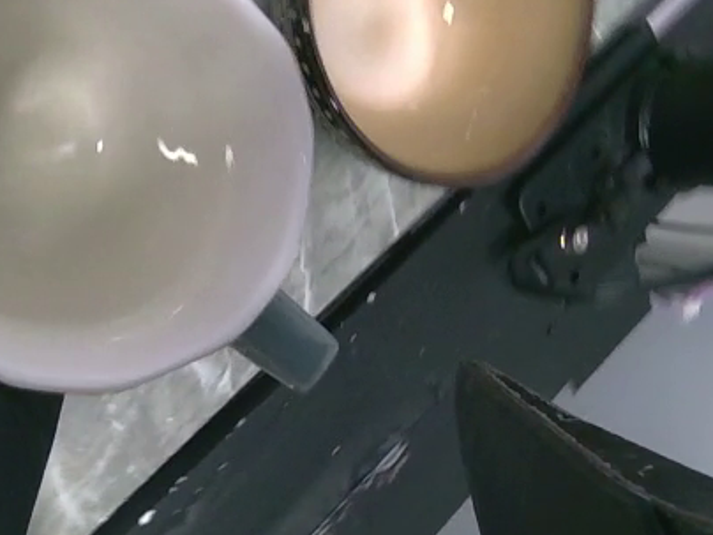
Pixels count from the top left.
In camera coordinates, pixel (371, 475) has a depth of two hundred ninety-four millimetres.
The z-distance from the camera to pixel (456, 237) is three hundred two millimetres.
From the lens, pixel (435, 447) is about three hundred ten millimetres away.
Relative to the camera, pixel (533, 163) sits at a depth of three hundred seventeen millimetres.
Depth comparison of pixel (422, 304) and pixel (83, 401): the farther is pixel (422, 304).
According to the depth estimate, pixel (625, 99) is three hundred thirty-five millimetres from the camera.
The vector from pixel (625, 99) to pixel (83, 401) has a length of two hundred seventy-two millimetres.
